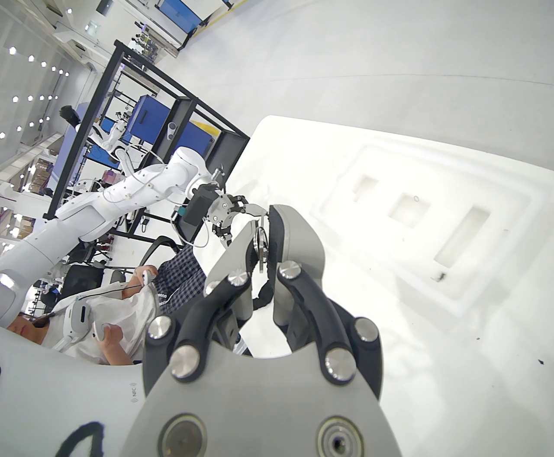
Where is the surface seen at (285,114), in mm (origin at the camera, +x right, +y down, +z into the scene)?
(117, -894, 1754)

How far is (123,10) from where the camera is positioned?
376.5 centimetres

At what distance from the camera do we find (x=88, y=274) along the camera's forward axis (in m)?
2.02

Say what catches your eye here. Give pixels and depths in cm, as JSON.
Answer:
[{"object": "key", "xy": [261, 248], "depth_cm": 11.3}]

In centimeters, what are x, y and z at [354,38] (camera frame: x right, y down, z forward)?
(62.8, -137.0, 149.2)

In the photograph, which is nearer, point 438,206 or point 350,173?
point 438,206

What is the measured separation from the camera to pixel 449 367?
0.889ft

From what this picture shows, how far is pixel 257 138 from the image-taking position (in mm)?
755

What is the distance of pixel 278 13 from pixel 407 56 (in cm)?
223.5

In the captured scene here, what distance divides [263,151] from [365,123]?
866 millimetres

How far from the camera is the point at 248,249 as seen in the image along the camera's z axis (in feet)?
0.35

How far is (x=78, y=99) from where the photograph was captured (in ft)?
13.34

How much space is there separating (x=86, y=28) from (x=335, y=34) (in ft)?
17.86

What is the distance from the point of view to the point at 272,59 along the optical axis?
223.1 centimetres

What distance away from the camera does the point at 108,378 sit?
36.6cm

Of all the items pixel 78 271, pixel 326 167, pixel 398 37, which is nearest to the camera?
pixel 326 167

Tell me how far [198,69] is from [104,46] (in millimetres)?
2606

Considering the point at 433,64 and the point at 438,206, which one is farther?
the point at 433,64
